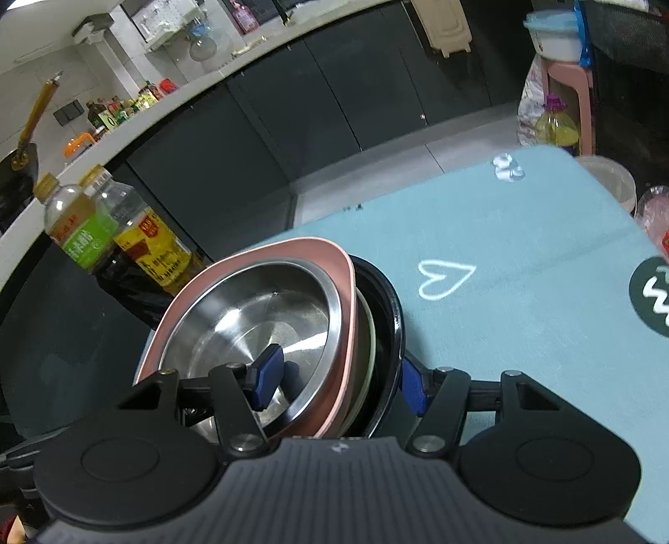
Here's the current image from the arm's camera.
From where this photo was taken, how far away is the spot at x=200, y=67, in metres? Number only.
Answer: 1.380
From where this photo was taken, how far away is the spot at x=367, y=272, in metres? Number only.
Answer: 0.164
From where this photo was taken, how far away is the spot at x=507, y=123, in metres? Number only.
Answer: 1.173
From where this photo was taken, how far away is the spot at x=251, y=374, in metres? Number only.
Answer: 0.105
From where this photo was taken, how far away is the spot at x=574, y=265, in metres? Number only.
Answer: 0.181
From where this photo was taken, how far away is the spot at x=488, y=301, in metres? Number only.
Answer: 0.202
